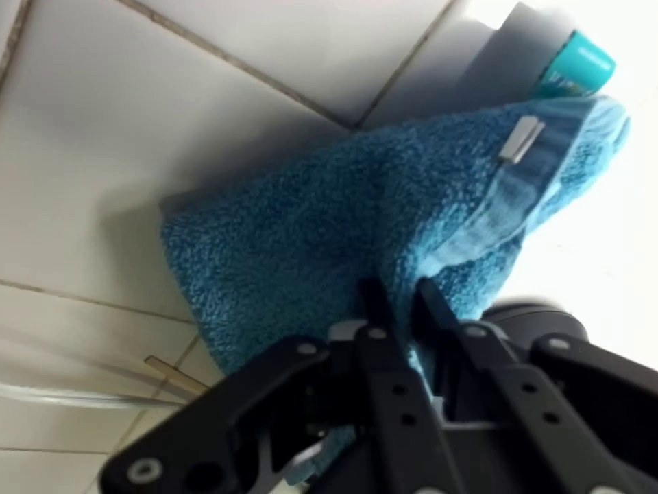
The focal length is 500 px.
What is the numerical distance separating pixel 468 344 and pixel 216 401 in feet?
0.20

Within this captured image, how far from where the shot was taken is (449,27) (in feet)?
0.55

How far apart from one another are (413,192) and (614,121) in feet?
0.23

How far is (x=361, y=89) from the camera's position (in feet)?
0.57

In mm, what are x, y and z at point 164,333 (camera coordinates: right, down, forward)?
(-75, 39, 225)

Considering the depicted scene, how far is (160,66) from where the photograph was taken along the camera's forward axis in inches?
5.79

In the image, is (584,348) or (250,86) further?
(250,86)

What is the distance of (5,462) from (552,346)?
10.71 inches

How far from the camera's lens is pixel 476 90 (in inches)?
7.50

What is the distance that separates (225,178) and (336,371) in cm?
9.0

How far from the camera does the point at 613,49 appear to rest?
198 mm

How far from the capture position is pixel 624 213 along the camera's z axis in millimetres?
277

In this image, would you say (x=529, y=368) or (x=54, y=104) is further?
(x=54, y=104)

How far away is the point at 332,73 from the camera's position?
0.17m

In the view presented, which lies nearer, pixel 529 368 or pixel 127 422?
pixel 529 368

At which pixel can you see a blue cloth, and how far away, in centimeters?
(278, 254), 17.5 centimeters

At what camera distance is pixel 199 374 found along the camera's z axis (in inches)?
10.03

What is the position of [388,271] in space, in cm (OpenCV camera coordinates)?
(1.8, 0.8, 15.6)
